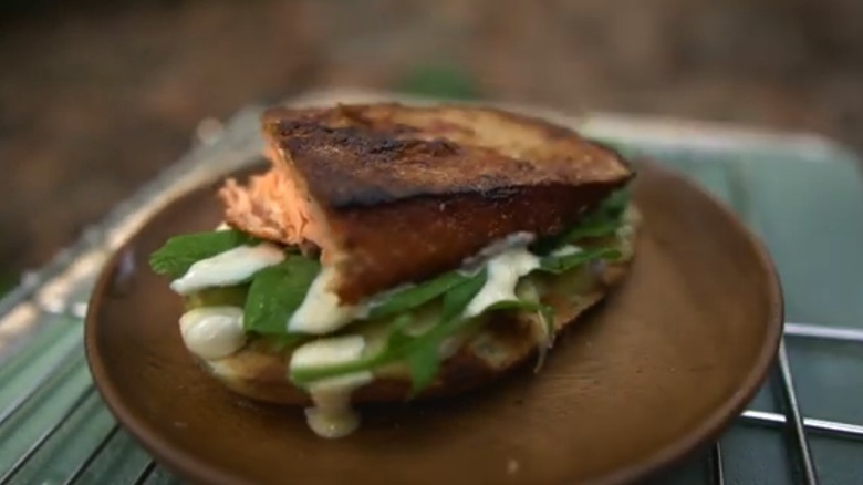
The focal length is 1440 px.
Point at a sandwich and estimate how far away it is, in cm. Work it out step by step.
Position in the image: (399, 256)
Edges: (184, 312), (628, 196)
Size in the image = √((628 - 184)² + (312 - 196)²) = 459 px
Physical size ≈ 12.5 cm
Depth = focal length · physical size / size in the image = 1440 · 12.5 / 459 = 39.2 cm
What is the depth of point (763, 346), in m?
0.388
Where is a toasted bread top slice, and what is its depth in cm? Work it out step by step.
Position in the image: (414, 187)
Edges: (225, 200), (630, 171)
Size in the image = √((630 - 225)² + (200 - 171)²) = 406 px
Physical size ≈ 11.4 cm
Depth = focal length · physical size / size in the image = 1440 · 11.4 / 406 = 40.4 cm
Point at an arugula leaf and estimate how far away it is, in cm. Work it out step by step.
Position in the image: (407, 343)
Edges: (301, 385), (485, 281)
Size in the image = √((485 - 301)² + (385 - 281)²) = 211 px
Physical size ≈ 5.4 cm
Depth = focal length · physical size / size in the image = 1440 · 5.4 / 211 = 36.9 cm
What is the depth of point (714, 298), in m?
0.422
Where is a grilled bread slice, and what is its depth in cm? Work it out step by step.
Position in the image: (467, 352)
Edges: (231, 389), (620, 282)
Size in the image = √((620 - 231)² + (389 - 282)²) = 403 px
Physical size ≈ 10.8 cm
Depth = focal length · physical size / size in the image = 1440 · 10.8 / 403 = 38.6 cm
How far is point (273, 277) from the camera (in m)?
0.388
